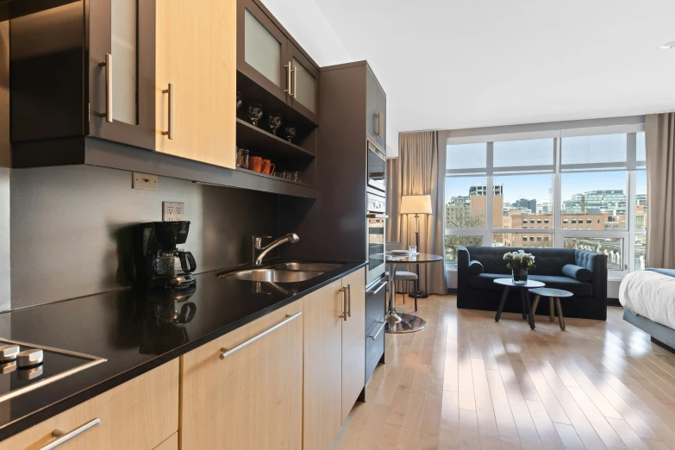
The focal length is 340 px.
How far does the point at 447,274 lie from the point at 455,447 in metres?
4.10

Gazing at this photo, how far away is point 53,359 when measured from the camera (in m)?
0.60

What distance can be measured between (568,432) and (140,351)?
85.1 inches

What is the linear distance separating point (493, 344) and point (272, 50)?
119 inches

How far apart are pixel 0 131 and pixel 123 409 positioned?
86 cm

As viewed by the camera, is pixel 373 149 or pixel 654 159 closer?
pixel 373 149

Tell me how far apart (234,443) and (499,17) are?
3111 millimetres

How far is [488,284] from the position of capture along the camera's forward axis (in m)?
4.36

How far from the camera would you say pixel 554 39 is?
287 cm

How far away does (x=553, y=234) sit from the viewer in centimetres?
522

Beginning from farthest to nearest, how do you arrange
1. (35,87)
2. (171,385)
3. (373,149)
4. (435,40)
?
(435,40), (373,149), (35,87), (171,385)

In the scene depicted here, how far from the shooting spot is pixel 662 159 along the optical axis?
15.1 feet

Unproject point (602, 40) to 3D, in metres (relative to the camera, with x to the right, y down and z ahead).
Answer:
(2.22, -1.55, 2.87)

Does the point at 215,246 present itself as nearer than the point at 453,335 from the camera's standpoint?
Yes

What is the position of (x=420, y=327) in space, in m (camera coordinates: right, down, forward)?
(0.89, 1.10, 3.67)

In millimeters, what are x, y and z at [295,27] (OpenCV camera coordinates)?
(-276, -1294, 2238)

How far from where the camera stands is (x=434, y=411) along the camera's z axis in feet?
6.67

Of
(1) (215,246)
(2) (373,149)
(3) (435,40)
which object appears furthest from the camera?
(3) (435,40)

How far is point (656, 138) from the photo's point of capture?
463 centimetres

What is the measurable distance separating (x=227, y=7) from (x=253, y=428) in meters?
1.45

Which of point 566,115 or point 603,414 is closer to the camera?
point 603,414

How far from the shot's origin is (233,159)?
1.36 meters

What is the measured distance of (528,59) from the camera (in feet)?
10.5
